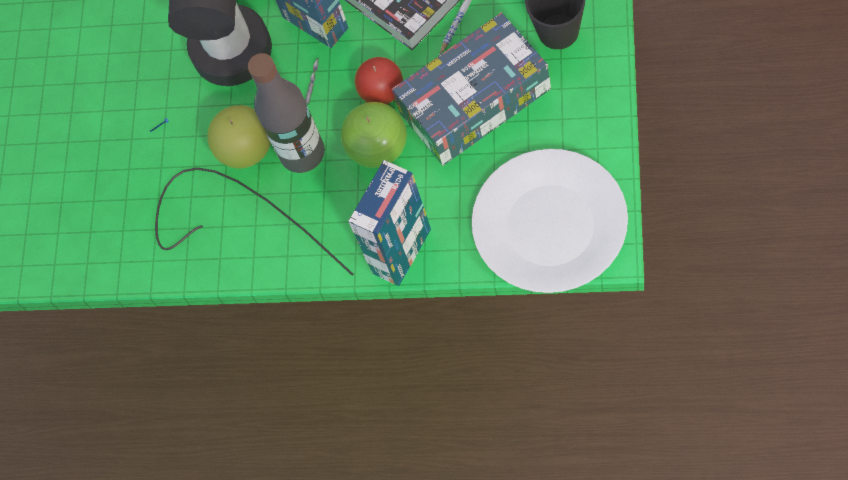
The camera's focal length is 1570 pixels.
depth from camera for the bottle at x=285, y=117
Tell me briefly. It's about 1.86m away.
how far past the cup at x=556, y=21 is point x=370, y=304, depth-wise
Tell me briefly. Just about 0.87m.
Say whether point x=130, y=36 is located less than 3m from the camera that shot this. yes
